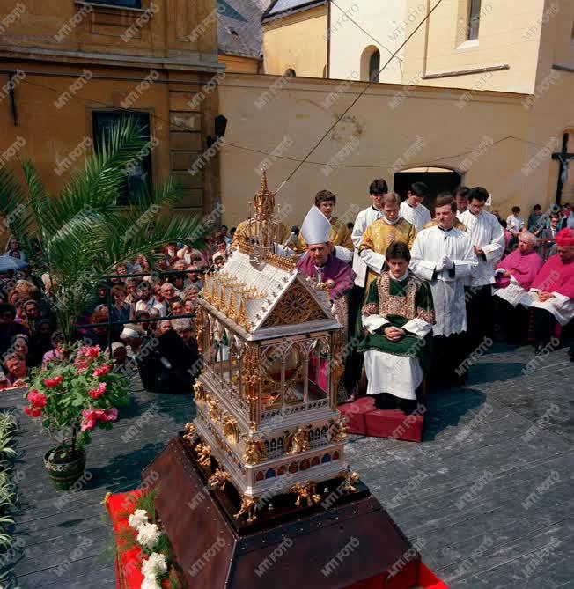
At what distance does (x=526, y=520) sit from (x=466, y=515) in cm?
41

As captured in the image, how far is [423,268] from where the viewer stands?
21.2ft

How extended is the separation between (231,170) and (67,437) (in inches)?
388

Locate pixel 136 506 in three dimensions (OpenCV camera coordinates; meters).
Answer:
(-0.91, 1.28, 3.48)

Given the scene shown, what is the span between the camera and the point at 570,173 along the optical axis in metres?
19.0

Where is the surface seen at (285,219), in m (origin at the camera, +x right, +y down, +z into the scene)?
(-0.03, -1.90, 14.62)

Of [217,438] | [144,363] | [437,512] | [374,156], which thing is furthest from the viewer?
[374,156]

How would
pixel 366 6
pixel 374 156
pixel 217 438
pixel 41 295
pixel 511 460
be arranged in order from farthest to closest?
pixel 366 6, pixel 374 156, pixel 41 295, pixel 511 460, pixel 217 438

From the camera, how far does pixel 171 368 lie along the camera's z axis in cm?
595

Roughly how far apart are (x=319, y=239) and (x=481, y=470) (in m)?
2.25

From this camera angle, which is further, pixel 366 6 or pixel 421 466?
pixel 366 6

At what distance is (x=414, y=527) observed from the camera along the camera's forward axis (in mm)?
3877

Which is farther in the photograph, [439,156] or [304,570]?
[439,156]

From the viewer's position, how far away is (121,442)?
200 inches

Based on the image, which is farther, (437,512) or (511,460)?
(511,460)

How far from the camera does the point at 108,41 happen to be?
12.0 meters

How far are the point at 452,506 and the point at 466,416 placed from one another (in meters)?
1.58

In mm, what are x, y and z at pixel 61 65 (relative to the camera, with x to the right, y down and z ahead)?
(-4560, -4622, 11656)

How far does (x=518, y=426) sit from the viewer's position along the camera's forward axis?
5352 millimetres

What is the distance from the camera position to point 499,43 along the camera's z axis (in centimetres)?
1717

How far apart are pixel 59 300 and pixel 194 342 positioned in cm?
178

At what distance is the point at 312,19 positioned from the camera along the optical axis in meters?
23.1

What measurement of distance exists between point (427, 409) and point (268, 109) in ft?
33.1
